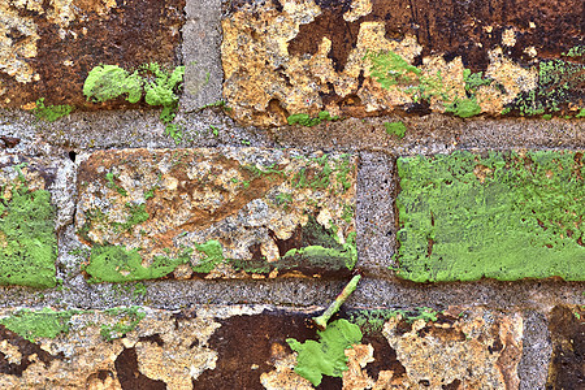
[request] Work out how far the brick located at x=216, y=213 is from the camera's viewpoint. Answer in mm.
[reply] 288 millimetres
